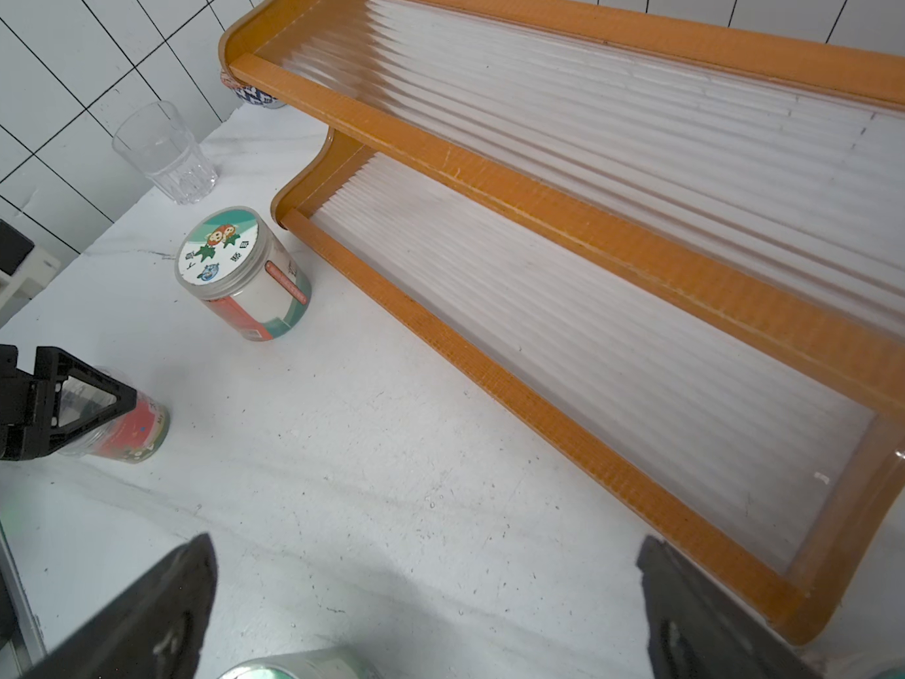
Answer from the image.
Query: How far am I from the jar located at (238, 269), measured at the fingertips? A rough figure will do.
Result: About 311 mm.
